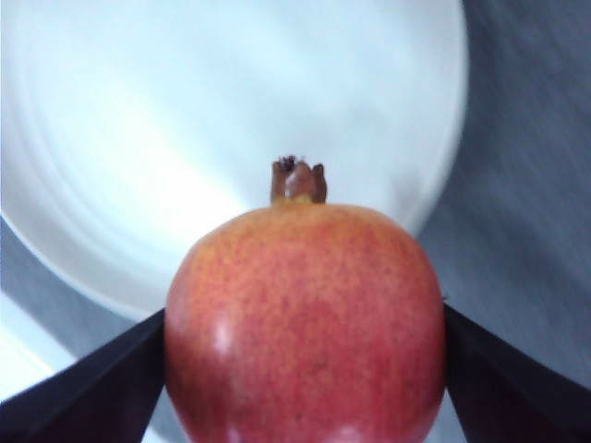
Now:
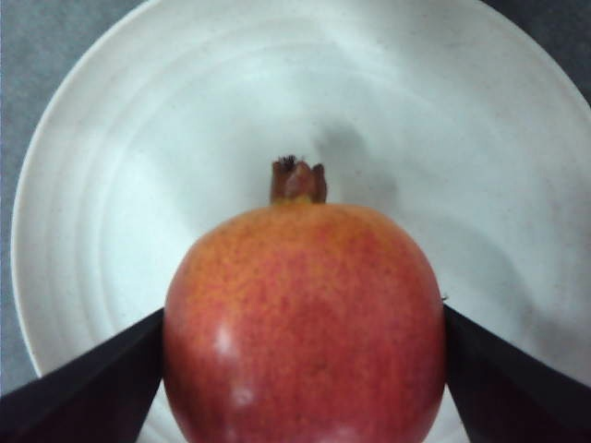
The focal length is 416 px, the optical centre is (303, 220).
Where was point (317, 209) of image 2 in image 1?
moved
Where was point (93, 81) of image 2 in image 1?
out of view
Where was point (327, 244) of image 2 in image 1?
moved
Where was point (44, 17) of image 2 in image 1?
out of view
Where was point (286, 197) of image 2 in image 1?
moved
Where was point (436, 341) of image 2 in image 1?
on the gripper
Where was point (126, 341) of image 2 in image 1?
on the gripper
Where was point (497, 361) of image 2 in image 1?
on the gripper
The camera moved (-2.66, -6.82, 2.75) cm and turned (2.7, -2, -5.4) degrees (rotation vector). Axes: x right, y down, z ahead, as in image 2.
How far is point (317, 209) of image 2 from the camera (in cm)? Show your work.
In image 1: it moved, so can't triangulate
Depth by eye ≈ 10.4 cm
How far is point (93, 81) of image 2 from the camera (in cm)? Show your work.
In image 1: out of view, so can't triangulate
Depth by eye ≈ 13.5 cm
